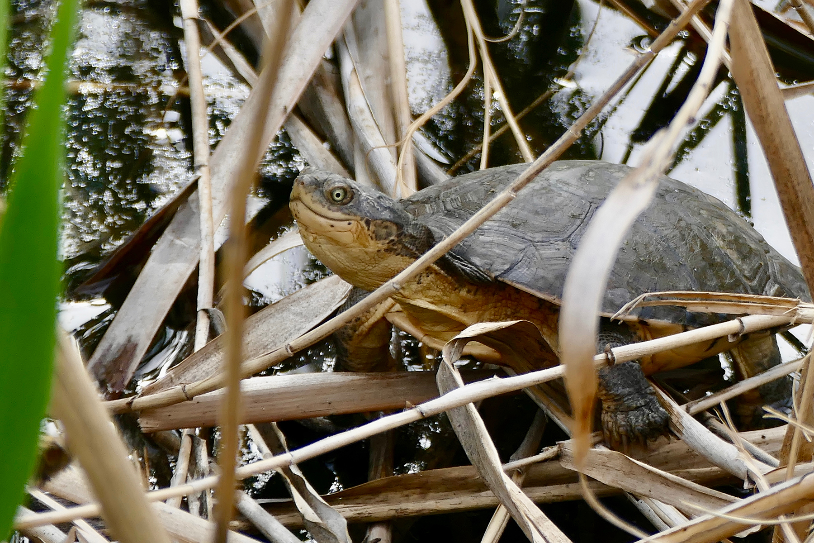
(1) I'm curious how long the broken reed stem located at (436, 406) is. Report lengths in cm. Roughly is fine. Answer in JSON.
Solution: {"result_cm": 25}
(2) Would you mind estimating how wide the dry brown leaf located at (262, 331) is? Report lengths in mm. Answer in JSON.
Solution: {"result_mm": 18}
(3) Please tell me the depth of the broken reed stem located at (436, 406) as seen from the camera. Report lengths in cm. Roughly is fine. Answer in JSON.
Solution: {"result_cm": 29}
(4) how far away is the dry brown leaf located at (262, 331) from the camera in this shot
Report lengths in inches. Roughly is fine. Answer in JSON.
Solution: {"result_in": 16}
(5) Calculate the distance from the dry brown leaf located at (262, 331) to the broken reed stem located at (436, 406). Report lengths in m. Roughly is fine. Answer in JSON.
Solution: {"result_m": 0.15}
